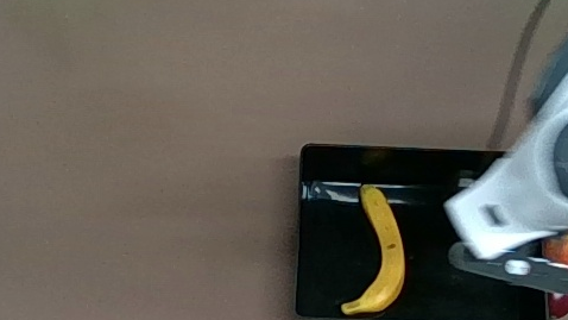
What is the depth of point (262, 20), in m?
1.22
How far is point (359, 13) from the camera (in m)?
1.23
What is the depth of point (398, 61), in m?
1.21
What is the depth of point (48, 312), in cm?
107.8
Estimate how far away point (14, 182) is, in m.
1.14
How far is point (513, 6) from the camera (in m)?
1.24
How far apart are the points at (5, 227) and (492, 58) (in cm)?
77.7
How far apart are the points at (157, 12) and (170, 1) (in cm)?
2.7
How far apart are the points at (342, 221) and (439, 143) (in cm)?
19.4
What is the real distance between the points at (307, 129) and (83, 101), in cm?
34.5
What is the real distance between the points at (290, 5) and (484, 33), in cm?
30.9
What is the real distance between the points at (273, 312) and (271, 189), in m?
0.18
